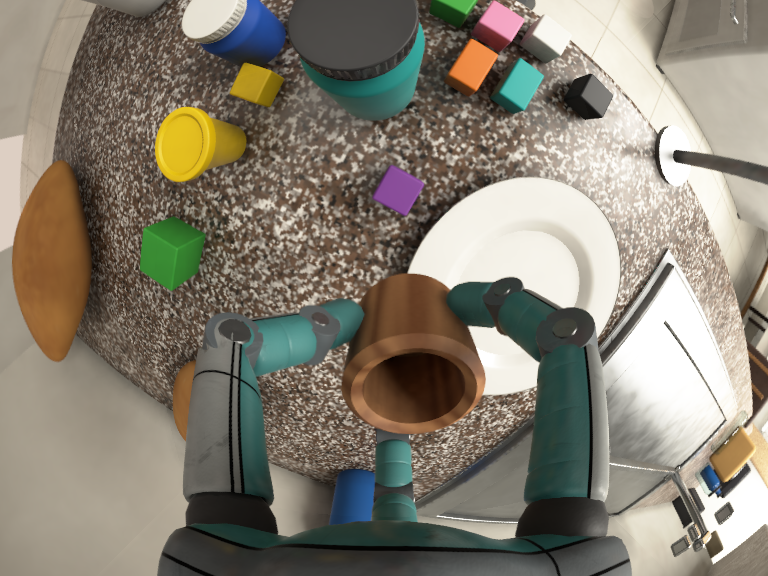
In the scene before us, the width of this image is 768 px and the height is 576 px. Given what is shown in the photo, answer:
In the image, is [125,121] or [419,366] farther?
[125,121]

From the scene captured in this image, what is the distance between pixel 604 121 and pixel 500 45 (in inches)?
4.96

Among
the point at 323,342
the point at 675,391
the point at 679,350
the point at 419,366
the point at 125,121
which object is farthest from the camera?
the point at 675,391

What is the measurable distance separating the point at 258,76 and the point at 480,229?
22.3cm

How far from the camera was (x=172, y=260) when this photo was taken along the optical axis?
0.220m

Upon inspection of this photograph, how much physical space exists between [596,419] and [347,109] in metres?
0.212

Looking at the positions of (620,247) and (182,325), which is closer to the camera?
(620,247)

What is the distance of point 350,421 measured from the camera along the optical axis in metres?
0.364

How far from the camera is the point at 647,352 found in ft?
0.965

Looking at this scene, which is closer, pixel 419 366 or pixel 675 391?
pixel 419 366

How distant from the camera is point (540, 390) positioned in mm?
61

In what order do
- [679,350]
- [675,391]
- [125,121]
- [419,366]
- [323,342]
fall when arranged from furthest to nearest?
1. [675,391]
2. [679,350]
3. [125,121]
4. [419,366]
5. [323,342]

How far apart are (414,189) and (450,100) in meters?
0.088

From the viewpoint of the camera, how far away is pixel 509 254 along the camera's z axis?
0.251m

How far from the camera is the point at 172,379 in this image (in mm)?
363

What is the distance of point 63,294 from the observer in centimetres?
21.7

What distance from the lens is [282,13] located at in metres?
0.167

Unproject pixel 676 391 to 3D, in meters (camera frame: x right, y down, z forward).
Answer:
(0.568, 0.201, 0.334)

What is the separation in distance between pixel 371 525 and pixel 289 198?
25.7 centimetres

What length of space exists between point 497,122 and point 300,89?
0.170 meters

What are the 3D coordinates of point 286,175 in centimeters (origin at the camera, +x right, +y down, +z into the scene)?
(-8.6, -10.0, 23.5)

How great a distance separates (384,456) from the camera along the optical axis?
122 millimetres

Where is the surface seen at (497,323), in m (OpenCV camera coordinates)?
(0.042, 0.013, 0.102)
